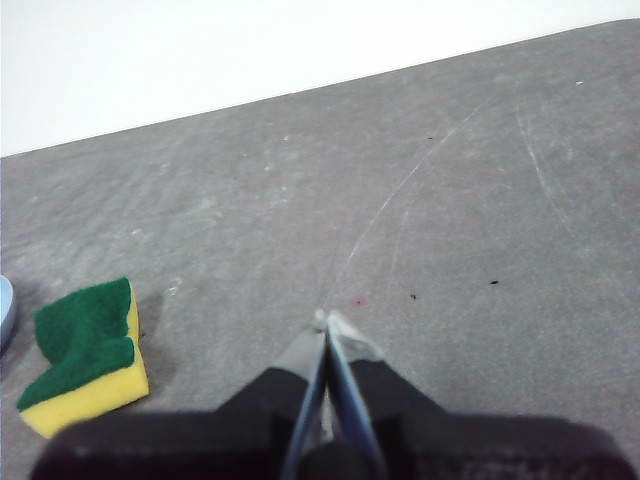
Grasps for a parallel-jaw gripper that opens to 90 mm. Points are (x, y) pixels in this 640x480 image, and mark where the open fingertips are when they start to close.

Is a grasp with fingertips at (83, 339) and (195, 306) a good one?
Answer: No

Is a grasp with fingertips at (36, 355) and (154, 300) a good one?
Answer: Yes

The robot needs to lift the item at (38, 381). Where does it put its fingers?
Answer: [[33, 364], [148, 328]]

